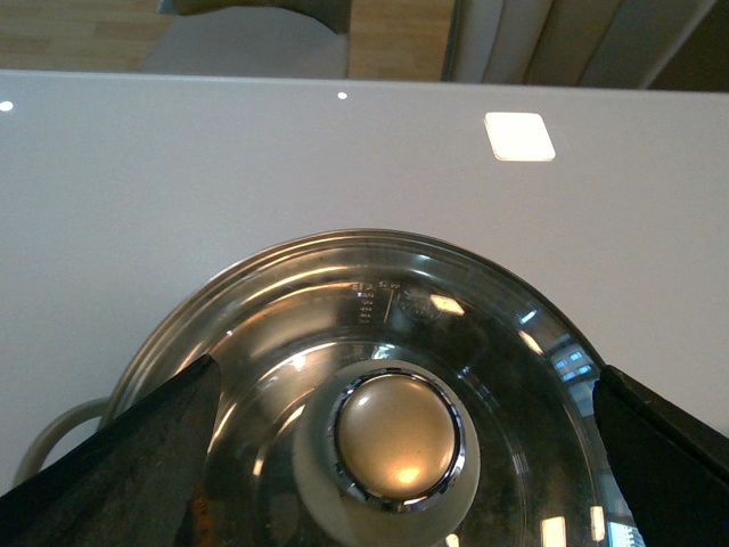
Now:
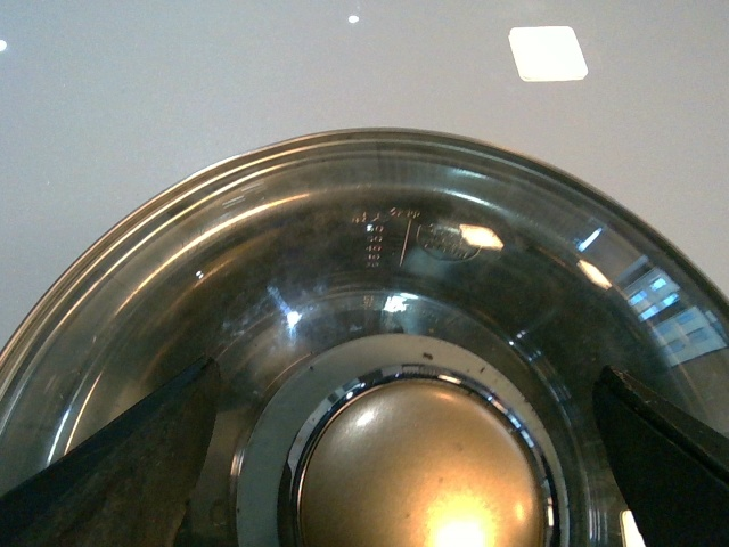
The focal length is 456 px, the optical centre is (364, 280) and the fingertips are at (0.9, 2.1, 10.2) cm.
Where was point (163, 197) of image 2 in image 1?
[227, 271]
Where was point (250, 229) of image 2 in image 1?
[285, 291]
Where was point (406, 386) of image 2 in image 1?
[392, 378]
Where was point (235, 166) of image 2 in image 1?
[272, 248]
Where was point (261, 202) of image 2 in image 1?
[292, 274]
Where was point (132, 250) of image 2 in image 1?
[205, 305]
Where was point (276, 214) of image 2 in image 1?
[302, 282]
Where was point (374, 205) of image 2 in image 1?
[369, 279]
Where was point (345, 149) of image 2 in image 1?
[351, 241]
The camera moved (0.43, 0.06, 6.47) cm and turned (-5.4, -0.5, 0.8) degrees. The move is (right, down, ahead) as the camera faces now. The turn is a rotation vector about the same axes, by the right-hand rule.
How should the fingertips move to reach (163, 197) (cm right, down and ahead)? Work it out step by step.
In image 1: (227, 271)
Lens distortion: small
Without the rotation = (227, 271) rotated by (5.4, 0.5, -0.8) degrees = (230, 230)
Shift in x = 230 - 163 = 67 px
Pixels from centre = 230 - 364 = -134 px
Depth = (focal length × move right - pixels from centre × move ahead) / shift = (456 × 0.43 - (-134) × 6.47) / 67 = (196.08 - (-866.98)) / 67 = 1063.06 / 67 = 15.9 cm
Right of the camera = (x - centre x) × depth / focal length = (163 - 364) × 15.9 / 456 = -7.0 cm
Down from the camera = (y - centre y) × depth / focal length = (197 - 280) × 15.9 / 456 = -2.9 cm
From the fingertips = (right, down, depth) - fingertips = (-7.0, -2.9, 15.9) - (0.9, 2.1, 10.2) = (-7.9, -5.0, 5.7) cm
Between the fingers? no
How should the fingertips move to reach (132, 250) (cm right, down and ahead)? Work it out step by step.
In image 1: (205, 305)
Lens distortion: small
Without the rotation = (205, 305) rotated by (5.4, 0.5, -0.8) degrees = (210, 264)
Shift in x = 210 - 132 = 78 px
Pixels from centre = 210 - 364 = -154 px
Depth = (focal length × move right - pixels from centre × move ahead) / shift = (456 × 0.43 - (-154) × 6.47) / 78 = (196.08 - (-996.38)) / 78 = 1192.46 / 78 = 15.3 cm
Right of the camera = (x - centre x) × depth / focal length = (132 - 364) × 15.3 / 456 = -7.8 cm
Down from the camera = (y - centre y) × depth / focal length = (250 - 280) × 15.3 / 456 = -1.0 cm
From the fingertips = (right, down, depth) - fingertips = (-7.8, -1.0, 15.3) - (0.9, 2.1, 10.2) = (-8.7, -3.1, 5.1) cm
Between the fingers? no
